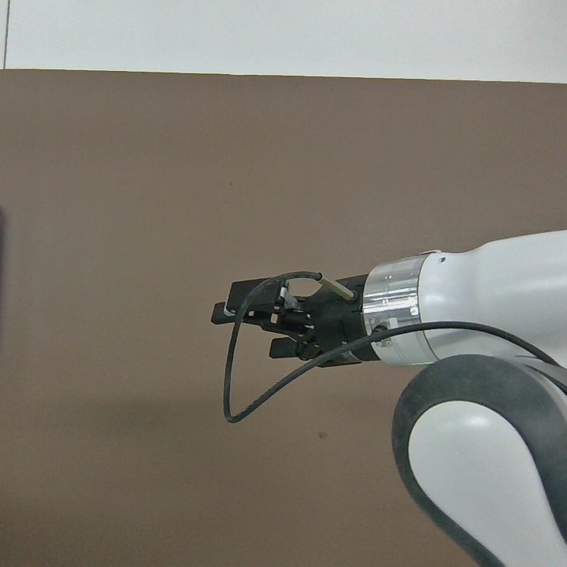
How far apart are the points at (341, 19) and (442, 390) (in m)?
0.843
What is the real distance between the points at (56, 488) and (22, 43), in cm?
74.4
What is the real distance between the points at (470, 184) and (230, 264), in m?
0.427
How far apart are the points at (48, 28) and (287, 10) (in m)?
0.421
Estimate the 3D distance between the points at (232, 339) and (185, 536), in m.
0.309
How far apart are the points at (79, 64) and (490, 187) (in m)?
0.729
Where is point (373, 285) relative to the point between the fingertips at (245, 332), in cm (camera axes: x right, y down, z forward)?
9.8, -5.1, -14.6
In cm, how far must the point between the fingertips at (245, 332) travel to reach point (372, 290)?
18.4
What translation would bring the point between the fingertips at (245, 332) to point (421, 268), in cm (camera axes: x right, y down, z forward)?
13.1, -6.4, -16.3
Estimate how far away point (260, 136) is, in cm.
92.4
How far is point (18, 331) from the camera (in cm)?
86.2
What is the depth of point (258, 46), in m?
0.944
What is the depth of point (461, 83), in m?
0.931
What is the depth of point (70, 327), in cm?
87.1
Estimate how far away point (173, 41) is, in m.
0.941
